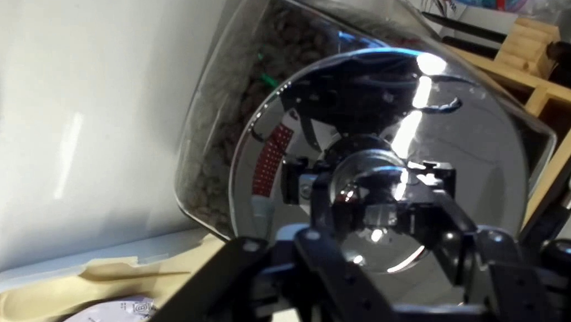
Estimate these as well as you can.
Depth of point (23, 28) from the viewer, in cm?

The camera sees point (23, 28) at a depth of 19.4 centimeters.

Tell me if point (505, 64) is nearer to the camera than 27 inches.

yep

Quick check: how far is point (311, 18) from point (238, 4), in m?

Measured in 3D, the distance from point (311, 18) to point (238, 4) is 0.095 meters.

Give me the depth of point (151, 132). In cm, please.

Point (151, 132) is at a depth of 26.6 centimeters.

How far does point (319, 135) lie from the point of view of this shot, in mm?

From where the picture was taken, point (319, 135) is about 176 millimeters away.

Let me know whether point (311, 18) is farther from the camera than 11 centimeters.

yep

